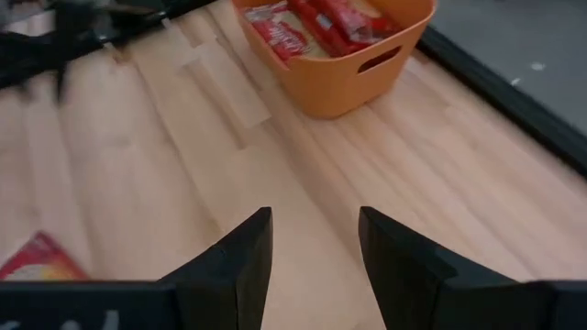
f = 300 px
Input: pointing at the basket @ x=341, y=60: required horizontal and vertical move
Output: right by 3.9 cm, then up by 5.2 cm
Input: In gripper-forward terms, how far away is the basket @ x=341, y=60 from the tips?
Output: 21.8 cm
